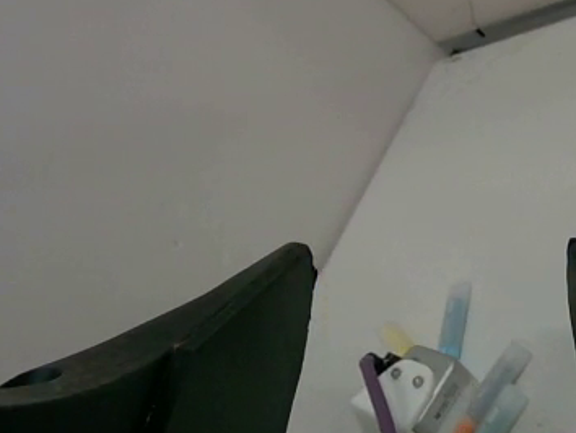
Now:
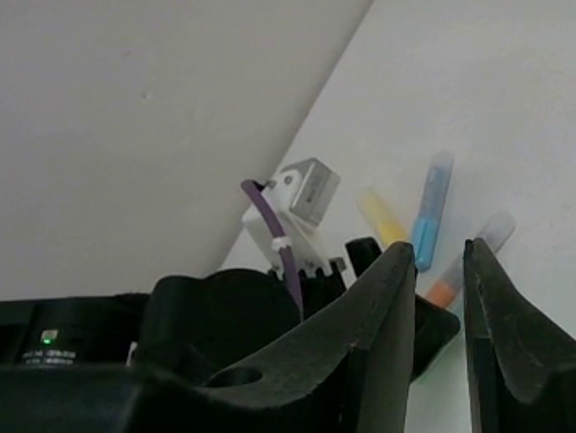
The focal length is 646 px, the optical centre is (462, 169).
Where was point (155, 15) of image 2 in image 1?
[189, 168]
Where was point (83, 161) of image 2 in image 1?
[117, 310]
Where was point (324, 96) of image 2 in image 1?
[347, 235]
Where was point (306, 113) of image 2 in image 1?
[331, 252]
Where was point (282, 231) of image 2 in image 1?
moved
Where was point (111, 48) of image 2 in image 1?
[147, 200]
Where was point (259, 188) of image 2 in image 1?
moved
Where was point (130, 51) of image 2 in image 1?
[165, 202]
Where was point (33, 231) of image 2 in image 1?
hidden
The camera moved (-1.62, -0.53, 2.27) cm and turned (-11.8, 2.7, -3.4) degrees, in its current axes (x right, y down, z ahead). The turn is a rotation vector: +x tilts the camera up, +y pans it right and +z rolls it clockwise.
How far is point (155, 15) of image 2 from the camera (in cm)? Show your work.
In image 1: (189, 168)
Lens distortion: small
Corrected for the turn = (189, 168) rotated by (11.8, -2.7, 3.4) degrees = (150, 13)
Disparity in x = 150 - 155 = -5 px, too small to triangulate
Estimated depth ~ 73.2 cm
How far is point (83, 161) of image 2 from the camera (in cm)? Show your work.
In image 1: (117, 310)
Lens distortion: small
Corrected for the turn = (117, 310) rotated by (11.8, -2.7, 3.4) degrees = (80, 155)
Disparity in y = 155 - 161 = -6 px, too small to triangulate
Estimated depth ~ 70.6 cm
